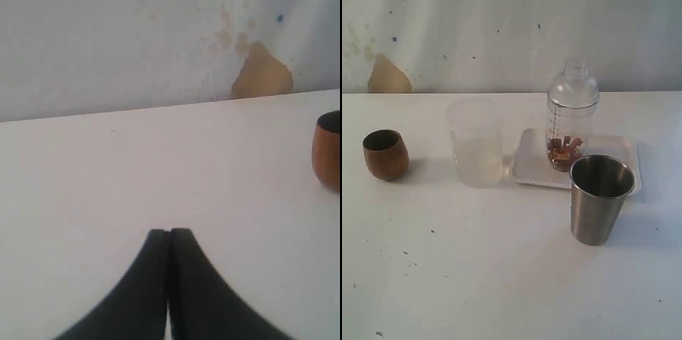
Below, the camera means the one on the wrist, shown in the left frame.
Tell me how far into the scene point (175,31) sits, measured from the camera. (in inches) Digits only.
25.5
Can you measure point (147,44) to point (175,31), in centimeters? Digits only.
5.5
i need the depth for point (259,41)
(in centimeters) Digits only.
64.2
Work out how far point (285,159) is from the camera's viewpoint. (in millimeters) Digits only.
499
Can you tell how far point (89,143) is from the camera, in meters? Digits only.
0.636
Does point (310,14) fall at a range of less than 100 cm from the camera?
Yes.
